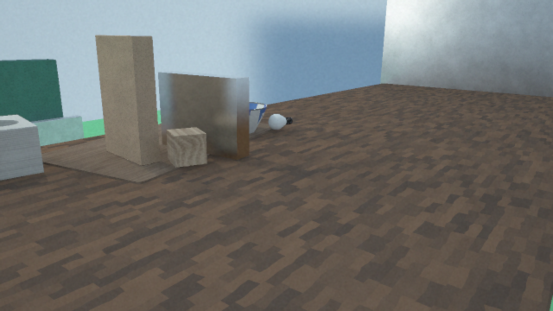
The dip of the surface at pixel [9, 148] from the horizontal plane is 90°.
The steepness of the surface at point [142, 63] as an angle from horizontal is 90°.
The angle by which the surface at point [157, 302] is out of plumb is 90°.
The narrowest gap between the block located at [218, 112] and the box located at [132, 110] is 2.1 inches.
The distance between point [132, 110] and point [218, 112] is 4.4 inches.
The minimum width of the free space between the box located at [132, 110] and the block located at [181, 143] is 0.5 inches.
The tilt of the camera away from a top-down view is 74°.
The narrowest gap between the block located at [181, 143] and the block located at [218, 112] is 0.7 inches.
